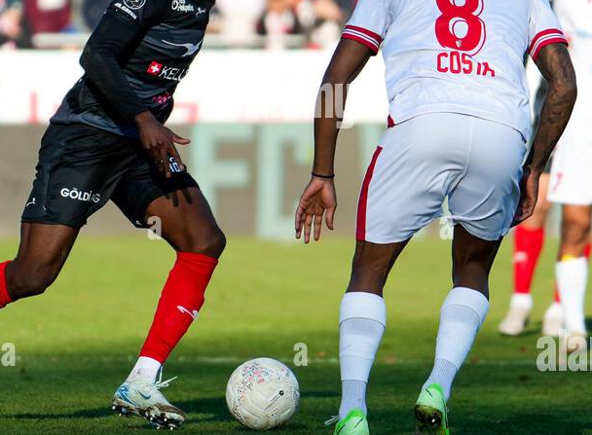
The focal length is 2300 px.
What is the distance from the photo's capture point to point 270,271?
17240 mm

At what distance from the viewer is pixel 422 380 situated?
35.7 ft

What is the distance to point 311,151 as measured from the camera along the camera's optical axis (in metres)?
20.1

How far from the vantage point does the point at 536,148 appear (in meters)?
8.28

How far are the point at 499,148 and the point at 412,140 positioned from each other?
31 cm

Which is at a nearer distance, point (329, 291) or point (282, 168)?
point (329, 291)

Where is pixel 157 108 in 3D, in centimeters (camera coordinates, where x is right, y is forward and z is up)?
(-56, 934, 44)

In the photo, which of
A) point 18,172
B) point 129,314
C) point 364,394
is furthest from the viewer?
point 18,172

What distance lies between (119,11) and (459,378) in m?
2.99

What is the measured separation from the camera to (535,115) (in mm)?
14616

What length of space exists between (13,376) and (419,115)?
11.5 ft

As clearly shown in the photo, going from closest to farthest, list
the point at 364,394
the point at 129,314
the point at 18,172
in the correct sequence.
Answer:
the point at 364,394
the point at 129,314
the point at 18,172

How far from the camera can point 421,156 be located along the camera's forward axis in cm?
804

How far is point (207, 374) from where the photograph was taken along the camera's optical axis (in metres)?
11.1

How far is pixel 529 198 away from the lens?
27.1 ft

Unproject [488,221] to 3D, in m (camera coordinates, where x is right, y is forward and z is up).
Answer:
(0.69, 8.25, -0.01)

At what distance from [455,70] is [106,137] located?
1796 millimetres

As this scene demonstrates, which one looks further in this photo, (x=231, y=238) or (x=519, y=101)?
(x=231, y=238)

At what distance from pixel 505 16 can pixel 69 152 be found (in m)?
2.04

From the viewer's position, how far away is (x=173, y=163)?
884 cm

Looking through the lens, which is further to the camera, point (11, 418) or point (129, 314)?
point (129, 314)

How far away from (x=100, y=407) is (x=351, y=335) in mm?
1924

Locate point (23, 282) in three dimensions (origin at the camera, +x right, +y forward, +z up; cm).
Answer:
(-109, 919, -26)
